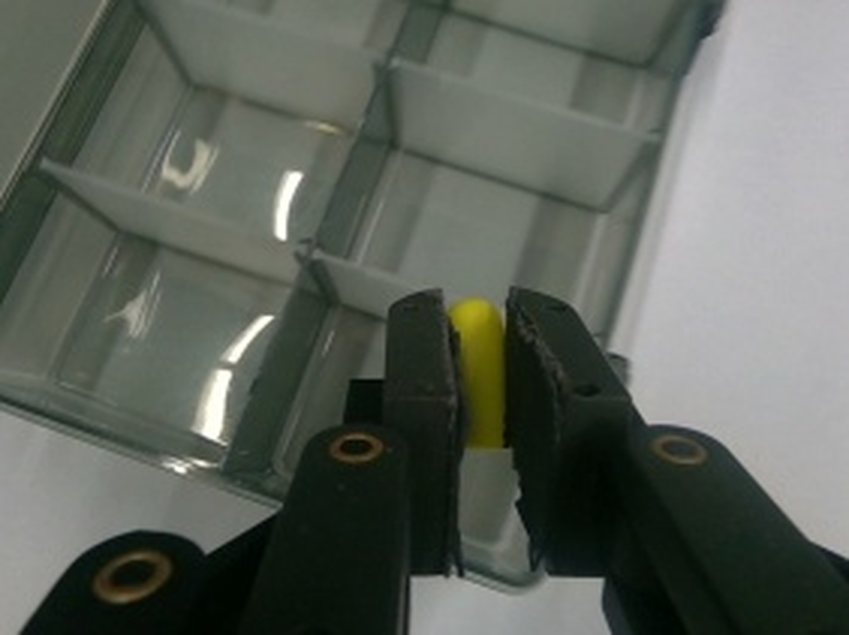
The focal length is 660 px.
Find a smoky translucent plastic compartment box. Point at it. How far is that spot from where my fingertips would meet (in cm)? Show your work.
Where the fingertips would meet: at (474, 347), depth: about 11.4 cm
Smoky translucent plastic compartment box: at (305, 136), depth: about 18.8 cm
Ahead = object depth - fingertip depth = 18.8 - 11.4 = 7.4 cm
Right of the fingertips: about -4.2 cm
Down from the fingertips: about -5.6 cm
Total distance = sqrt(ahead^2 + right^2 + down^2) = sqrt(7.4^2 + (-4.2)^2 + (-5.6)^2) = 10.2 cm
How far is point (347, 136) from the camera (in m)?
0.189
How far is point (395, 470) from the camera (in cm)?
6.6
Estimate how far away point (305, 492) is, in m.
0.064
